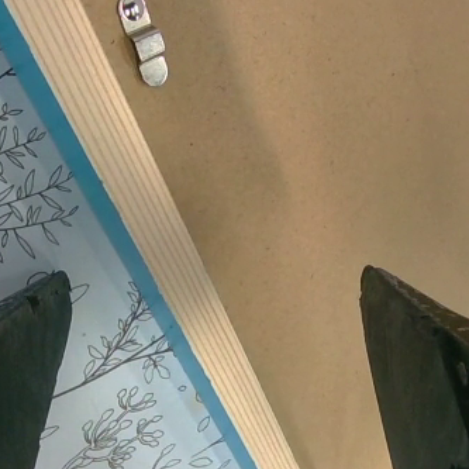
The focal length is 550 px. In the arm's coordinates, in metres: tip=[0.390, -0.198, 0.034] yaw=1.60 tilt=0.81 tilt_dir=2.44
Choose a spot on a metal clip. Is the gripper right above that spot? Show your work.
Metal clip: at (140, 28)
Where the gripper would land: (195, 276)
Gap right in the image ≈ -0.011 m
Gap up in the image ≈ 0.065 m
Image right, in the arm's axes = (cos(yaw), sin(yaw)) = (cos(1.60), sin(1.60)) = (-0.029, 1.000)
Image up, in the arm's axes = (-sin(yaw), cos(yaw)) = (-1.000, -0.029)
Move = gap right * image right + gap up * image up = -0.011 * (-0.029, 1.000) + 0.065 * (-1.000, -0.029) = (-0.065, -0.013) m
Goal = tip + move = (0.390, -0.198) + (-0.065, -0.013) = (0.325, -0.211) m
Length of the move = sqrt((-0.065)^2 + (-0.013)^2) = 0.066 m
Lined up (within 0.02 m)? 0.066 >= 0.02, so no
